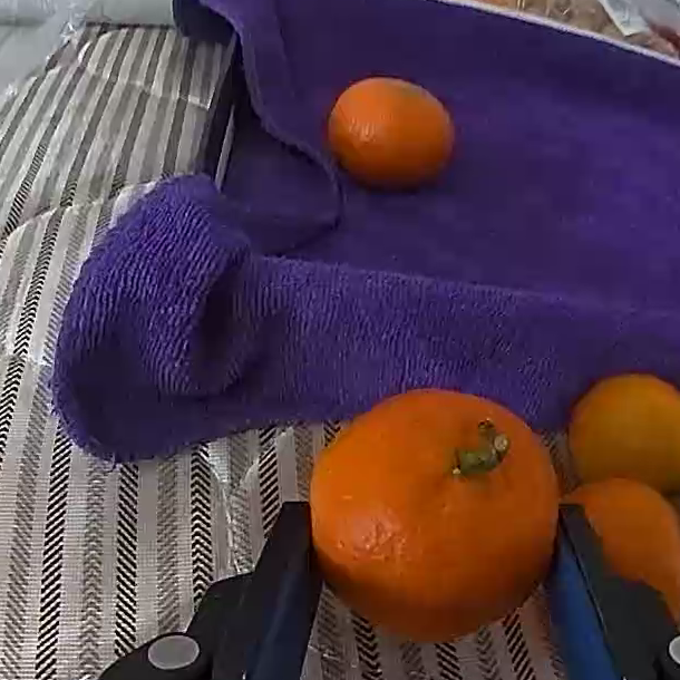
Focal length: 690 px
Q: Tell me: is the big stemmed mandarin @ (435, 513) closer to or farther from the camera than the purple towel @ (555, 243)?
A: closer
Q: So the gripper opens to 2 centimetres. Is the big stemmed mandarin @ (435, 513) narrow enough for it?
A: no
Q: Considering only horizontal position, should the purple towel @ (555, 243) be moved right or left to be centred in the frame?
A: left
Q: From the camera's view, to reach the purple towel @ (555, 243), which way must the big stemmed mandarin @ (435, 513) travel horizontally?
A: right
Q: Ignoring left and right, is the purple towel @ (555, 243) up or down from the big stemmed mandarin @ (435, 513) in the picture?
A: up
